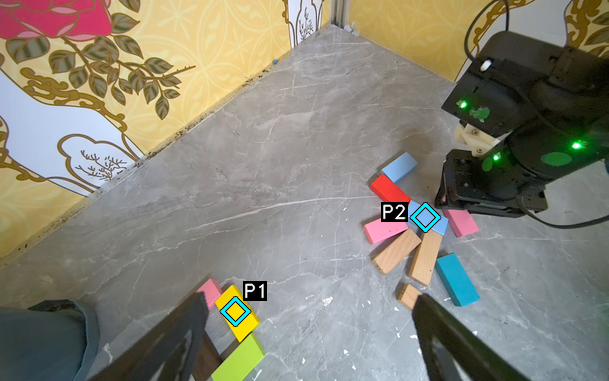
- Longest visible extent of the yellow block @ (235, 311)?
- 2.4 inches.
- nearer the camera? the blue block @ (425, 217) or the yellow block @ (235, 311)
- The yellow block.
